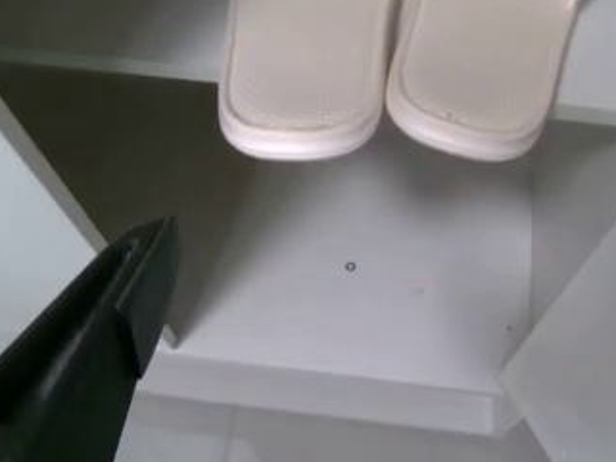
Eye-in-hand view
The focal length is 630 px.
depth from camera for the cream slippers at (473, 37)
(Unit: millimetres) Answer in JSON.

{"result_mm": 250}

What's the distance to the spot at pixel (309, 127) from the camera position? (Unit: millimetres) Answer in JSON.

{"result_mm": 244}

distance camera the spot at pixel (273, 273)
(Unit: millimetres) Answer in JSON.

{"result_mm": 435}

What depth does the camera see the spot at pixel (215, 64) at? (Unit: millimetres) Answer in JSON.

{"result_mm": 287}

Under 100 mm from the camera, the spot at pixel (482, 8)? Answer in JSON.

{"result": false}

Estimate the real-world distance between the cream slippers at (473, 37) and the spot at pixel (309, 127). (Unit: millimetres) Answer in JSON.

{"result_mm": 75}

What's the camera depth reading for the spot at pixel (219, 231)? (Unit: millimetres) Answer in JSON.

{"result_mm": 459}

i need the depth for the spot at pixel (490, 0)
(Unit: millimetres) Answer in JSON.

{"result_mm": 256}

